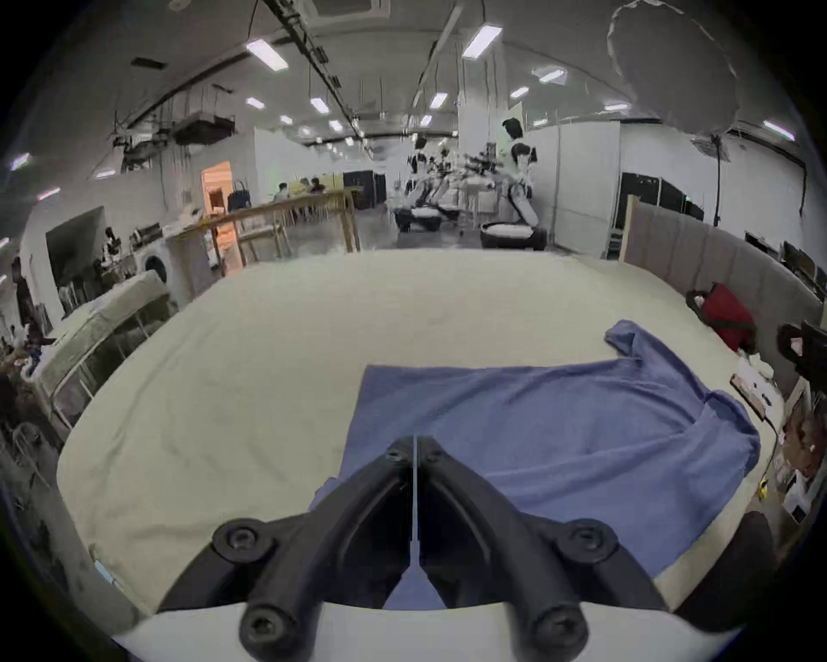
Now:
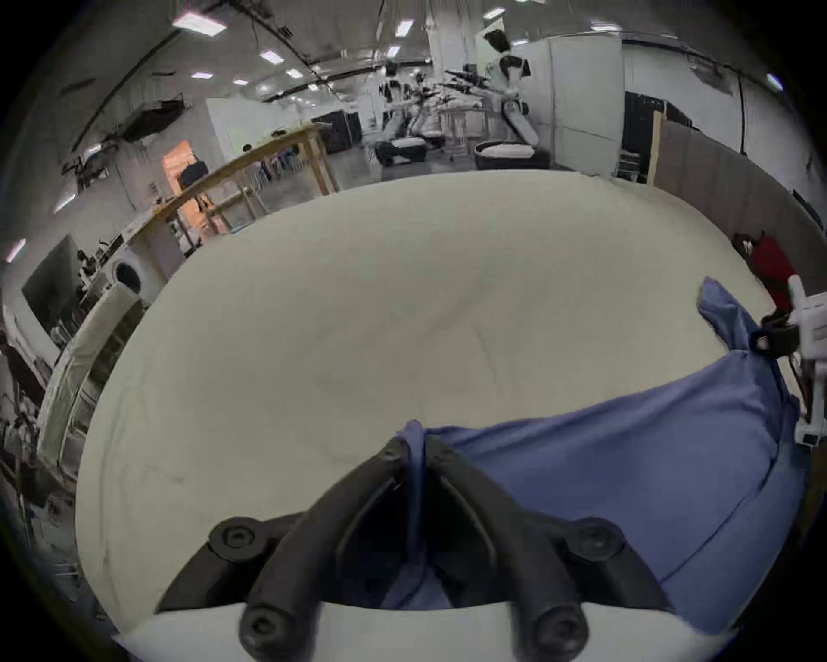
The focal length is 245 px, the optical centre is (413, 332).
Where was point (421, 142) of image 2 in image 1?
[436, 213]
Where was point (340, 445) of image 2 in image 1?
[365, 372]
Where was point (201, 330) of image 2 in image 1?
[263, 319]
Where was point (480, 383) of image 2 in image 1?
[440, 355]
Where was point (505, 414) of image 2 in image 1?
[451, 367]
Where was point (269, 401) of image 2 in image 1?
[323, 354]
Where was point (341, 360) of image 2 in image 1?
[369, 341]
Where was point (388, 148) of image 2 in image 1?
[407, 216]
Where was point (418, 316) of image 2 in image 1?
[414, 327]
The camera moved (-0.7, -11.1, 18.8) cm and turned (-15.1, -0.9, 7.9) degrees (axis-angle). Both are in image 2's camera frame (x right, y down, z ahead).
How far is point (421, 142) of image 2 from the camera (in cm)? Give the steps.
Match in image 1: (436, 213)
Lens distortion: too large to triangulate
Estimated depth: about 261.5 cm
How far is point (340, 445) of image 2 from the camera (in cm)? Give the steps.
Match in image 1: (365, 372)
Lens distortion: too large to triangulate
Estimated depth: about 16.9 cm
